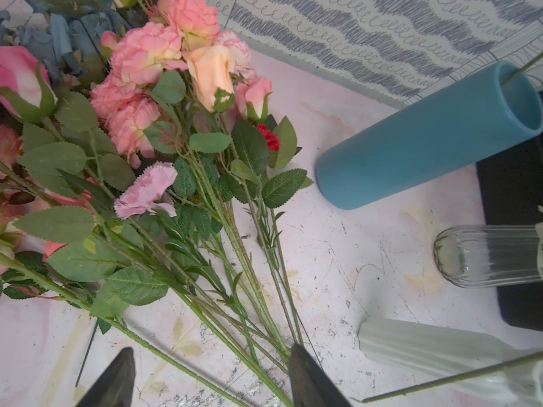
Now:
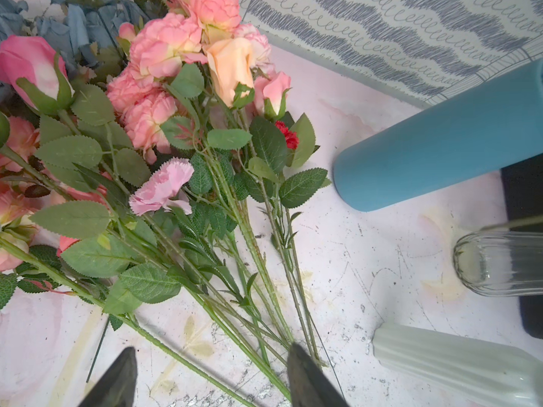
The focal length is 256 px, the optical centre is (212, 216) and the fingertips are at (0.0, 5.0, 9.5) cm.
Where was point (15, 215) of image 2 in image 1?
out of view
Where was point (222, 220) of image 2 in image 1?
[207, 222]
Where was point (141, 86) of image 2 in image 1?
[124, 92]
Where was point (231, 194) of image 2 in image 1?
[216, 196]
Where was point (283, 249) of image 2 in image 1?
[268, 248]
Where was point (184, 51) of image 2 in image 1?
[164, 59]
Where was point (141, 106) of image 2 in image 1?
[124, 112]
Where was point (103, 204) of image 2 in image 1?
[88, 208]
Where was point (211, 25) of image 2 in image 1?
[191, 33]
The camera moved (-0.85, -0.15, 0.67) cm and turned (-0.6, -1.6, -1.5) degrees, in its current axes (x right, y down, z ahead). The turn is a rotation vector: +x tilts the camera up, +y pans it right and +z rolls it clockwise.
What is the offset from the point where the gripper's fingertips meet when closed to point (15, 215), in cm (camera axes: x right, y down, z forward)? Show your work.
In image 1: out of view, so can't triangulate
Estimated depth: about 22.0 cm
Right of the camera = (x - centre x) * depth / focal length = (15 - 212) * 22.0 / 256 = -16.9 cm
Down from the camera = (y - centre y) * depth / focal length = (215 - 216) * 22.0 / 256 = -0.1 cm
Offset = (right, down, depth) - fingertips = (-16.9, -0.1, 22.0) - (0.0, 5.0, 9.5) = (-16.9, -5.1, 12.5) cm
Between the fingers? no
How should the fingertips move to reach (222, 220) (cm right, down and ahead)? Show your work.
In image 1: (207, 222)
Lens distortion: small
Without the rotation = (207, 222) rotated by (0.6, 1.6, 1.5) degrees = (214, 219)
Disparity in x = 214 - 222 = -8 px, too small to triangulate
Estimated depth: about 26.2 cm
Right of the camera = (x - centre x) * depth / focal length = (222 - 212) * 26.2 / 256 = 1.0 cm
Down from the camera = (y - centre y) * depth / focal length = (220 - 216) * 26.2 / 256 = 0.4 cm
Offset = (right, down, depth) - fingertips = (1.0, 0.4, 26.2) - (0.0, 5.0, 9.5) = (1.0, -4.6, 16.7) cm
Between the fingers? no
